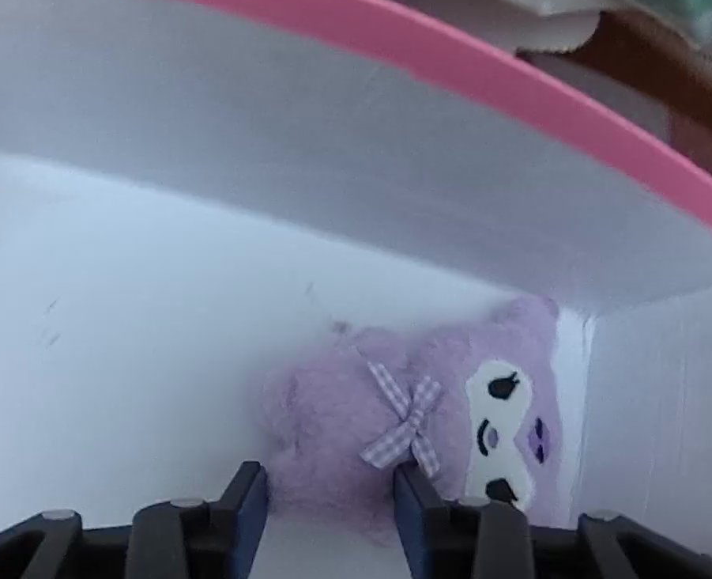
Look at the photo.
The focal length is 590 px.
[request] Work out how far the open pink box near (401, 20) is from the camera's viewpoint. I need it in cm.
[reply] 10cm from the camera.
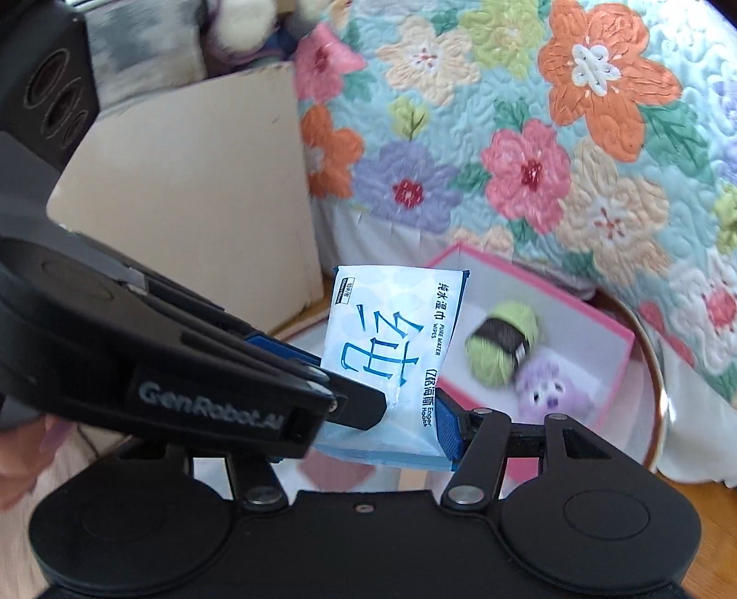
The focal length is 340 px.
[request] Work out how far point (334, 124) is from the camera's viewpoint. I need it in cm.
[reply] 44cm from the camera.
